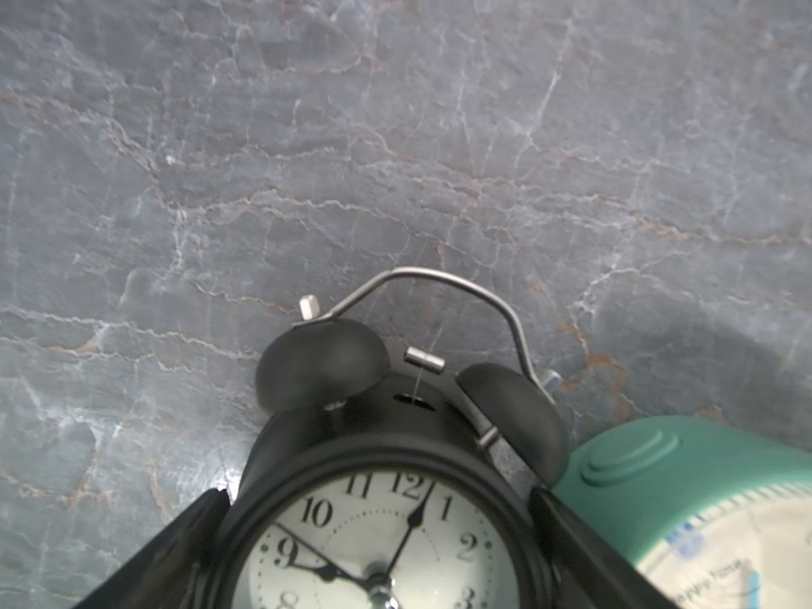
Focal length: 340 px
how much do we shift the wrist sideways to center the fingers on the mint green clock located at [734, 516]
Approximately 10.2 centimeters right.
